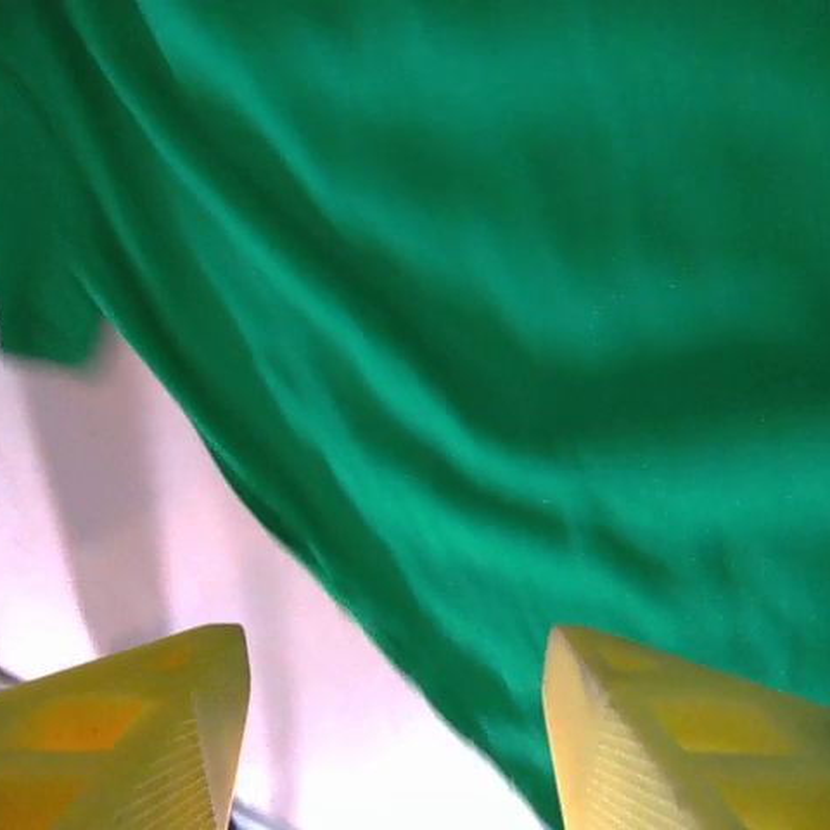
For a straight-on approach to the green cloth located at (538, 303), shift the end effector 3.7 cm to the right and 1.8 cm up.
The axial distance from the jaws to the green cloth located at (538, 303) is 10.5 cm.
